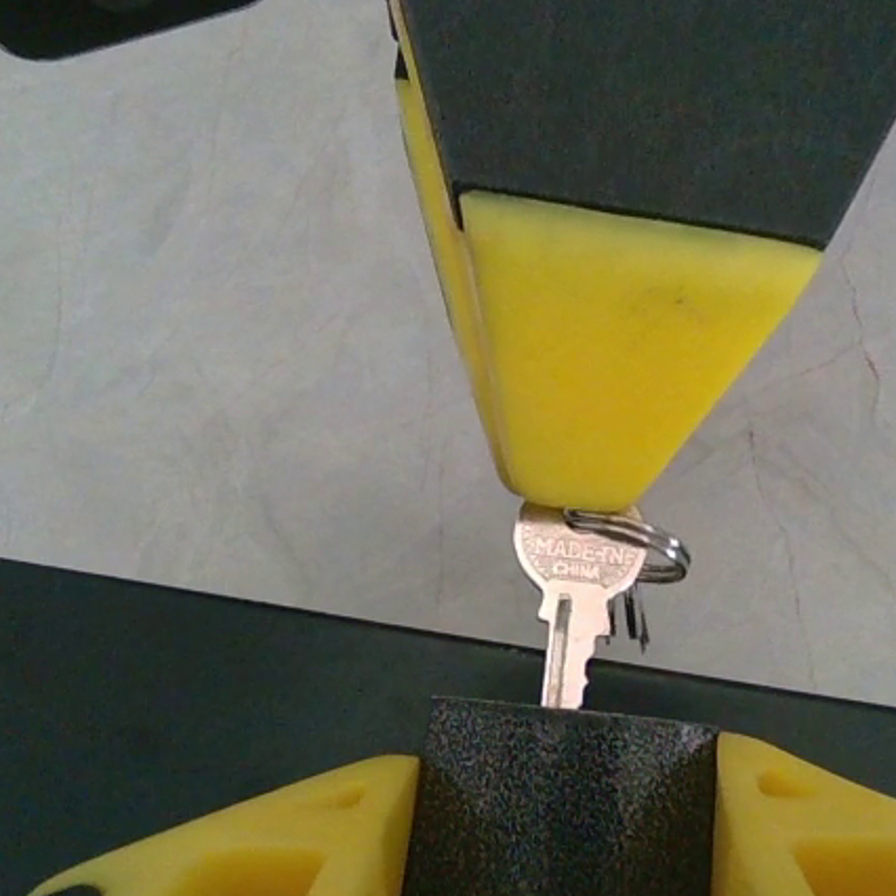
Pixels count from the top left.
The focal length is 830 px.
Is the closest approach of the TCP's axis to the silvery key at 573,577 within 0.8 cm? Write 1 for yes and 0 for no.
0
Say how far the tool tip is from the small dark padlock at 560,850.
1.1 cm
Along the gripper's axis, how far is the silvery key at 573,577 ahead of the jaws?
1.6 cm
